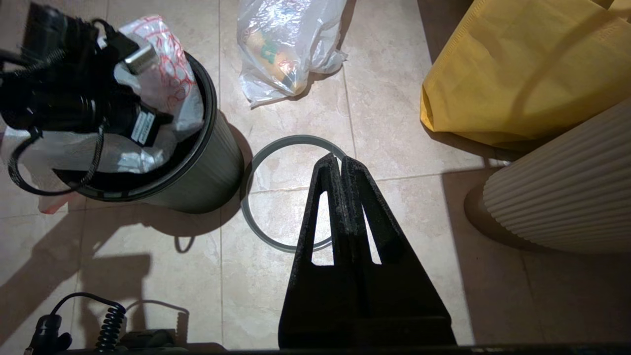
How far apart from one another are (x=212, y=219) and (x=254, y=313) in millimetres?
214

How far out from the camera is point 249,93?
2.470 feet

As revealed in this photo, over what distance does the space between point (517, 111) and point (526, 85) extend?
0.166 feet

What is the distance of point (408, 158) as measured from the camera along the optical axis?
2.312ft

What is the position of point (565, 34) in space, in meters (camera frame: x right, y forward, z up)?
(0.325, 0.411, 0.191)

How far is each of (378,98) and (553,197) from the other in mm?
423

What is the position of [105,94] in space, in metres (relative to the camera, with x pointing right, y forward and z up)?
(-0.224, 0.335, 0.091)

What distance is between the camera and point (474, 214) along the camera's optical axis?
631 mm

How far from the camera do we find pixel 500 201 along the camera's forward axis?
0.535m

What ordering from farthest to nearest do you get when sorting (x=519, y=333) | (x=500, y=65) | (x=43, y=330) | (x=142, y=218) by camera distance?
(x=142, y=218)
(x=519, y=333)
(x=500, y=65)
(x=43, y=330)

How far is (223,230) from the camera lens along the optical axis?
681 millimetres

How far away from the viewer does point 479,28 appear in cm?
49.9

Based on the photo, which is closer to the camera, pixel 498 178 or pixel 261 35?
pixel 498 178

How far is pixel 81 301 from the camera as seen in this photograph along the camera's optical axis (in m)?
0.653

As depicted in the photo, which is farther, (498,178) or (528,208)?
(498,178)

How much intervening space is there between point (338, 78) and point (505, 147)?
1.330ft

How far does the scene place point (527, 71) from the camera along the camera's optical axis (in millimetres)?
479

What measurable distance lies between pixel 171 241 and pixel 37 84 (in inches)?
17.73

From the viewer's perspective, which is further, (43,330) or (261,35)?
(261,35)

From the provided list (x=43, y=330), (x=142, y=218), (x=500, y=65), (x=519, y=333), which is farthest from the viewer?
(x=142, y=218)

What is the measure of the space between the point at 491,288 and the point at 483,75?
0.408 meters

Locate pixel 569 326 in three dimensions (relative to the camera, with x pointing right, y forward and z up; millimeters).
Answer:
(485, 603, -279)

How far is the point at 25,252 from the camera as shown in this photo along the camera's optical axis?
0.684 m
